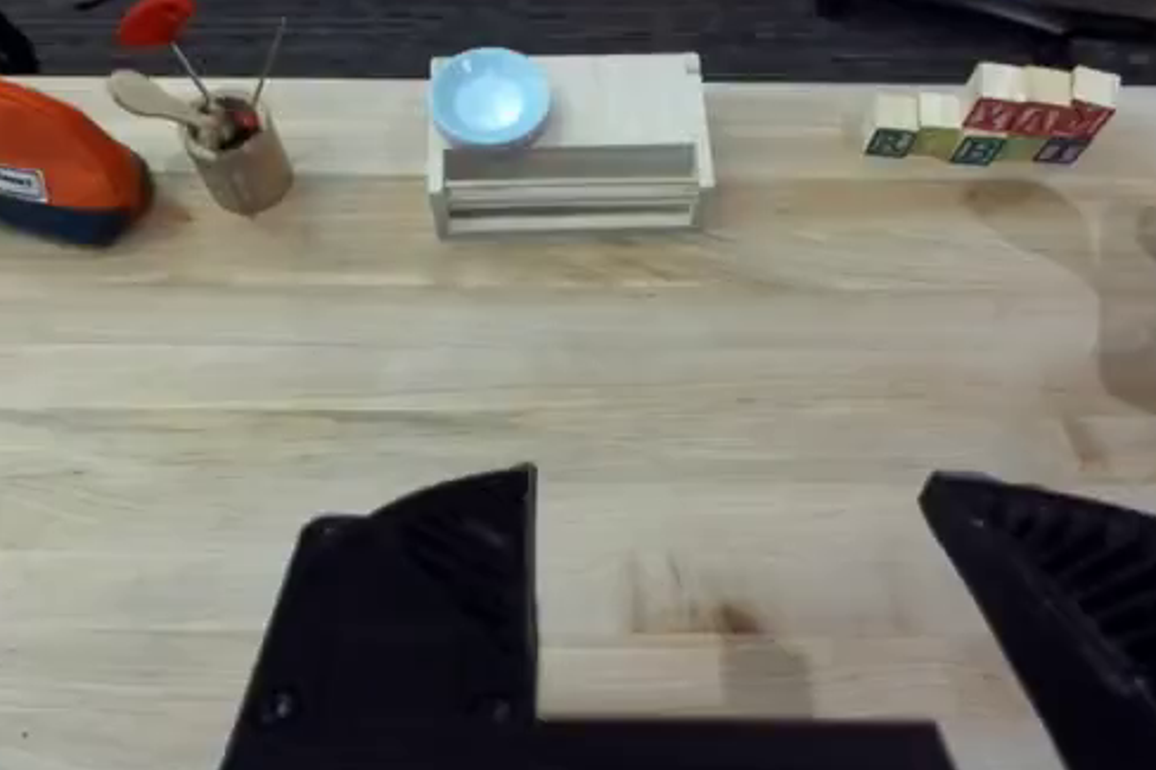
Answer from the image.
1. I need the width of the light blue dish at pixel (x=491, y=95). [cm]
7.9
